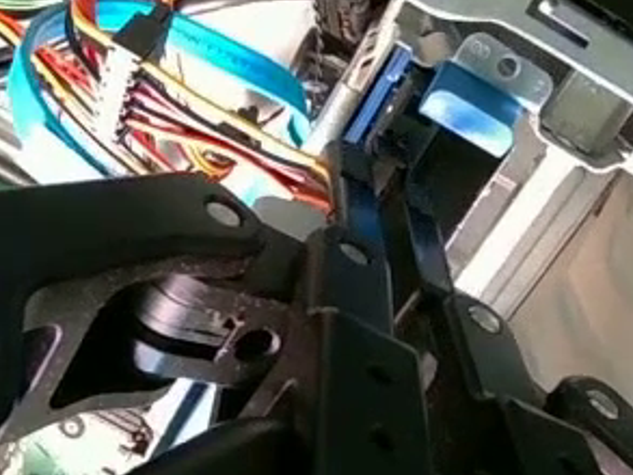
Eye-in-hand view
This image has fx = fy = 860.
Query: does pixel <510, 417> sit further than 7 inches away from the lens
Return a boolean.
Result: false
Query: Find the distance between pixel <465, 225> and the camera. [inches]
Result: 6.3 inches
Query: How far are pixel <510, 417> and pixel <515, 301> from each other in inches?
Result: 9.0 inches
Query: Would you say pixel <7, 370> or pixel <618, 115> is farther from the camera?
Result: pixel <618, 115>
